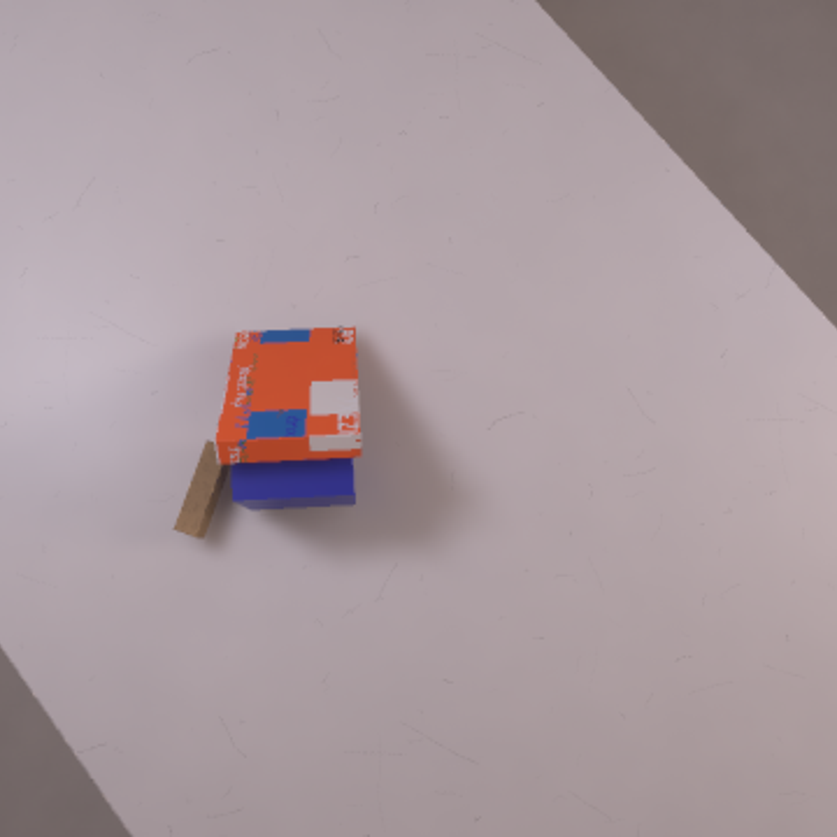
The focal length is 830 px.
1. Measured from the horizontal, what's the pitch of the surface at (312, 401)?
46 deg
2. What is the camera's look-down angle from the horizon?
79 deg
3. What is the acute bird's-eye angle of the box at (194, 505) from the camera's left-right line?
72 deg
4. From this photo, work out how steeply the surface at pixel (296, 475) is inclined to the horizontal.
0 deg
